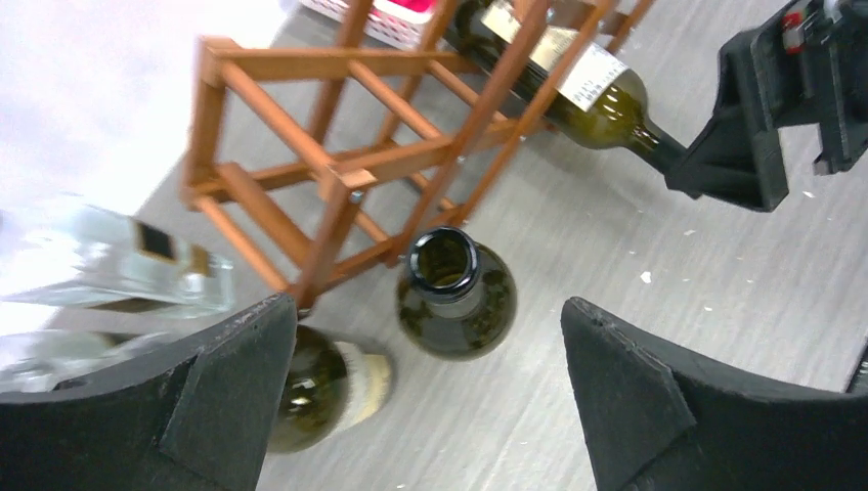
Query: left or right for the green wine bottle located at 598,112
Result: right
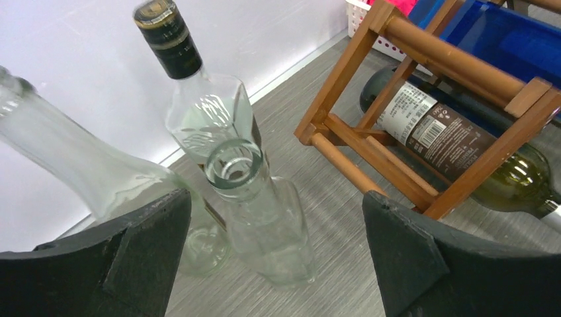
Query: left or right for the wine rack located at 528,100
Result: right
